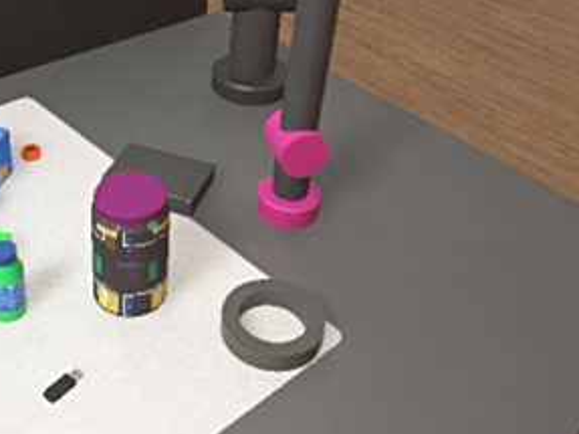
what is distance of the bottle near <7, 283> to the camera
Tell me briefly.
0.842 metres.
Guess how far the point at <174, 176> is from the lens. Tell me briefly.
Maybe 1.076 metres.
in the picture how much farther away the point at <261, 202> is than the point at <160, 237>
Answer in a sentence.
That's about 0.208 metres.
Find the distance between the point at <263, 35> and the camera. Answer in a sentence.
It's about 1.244 metres away.
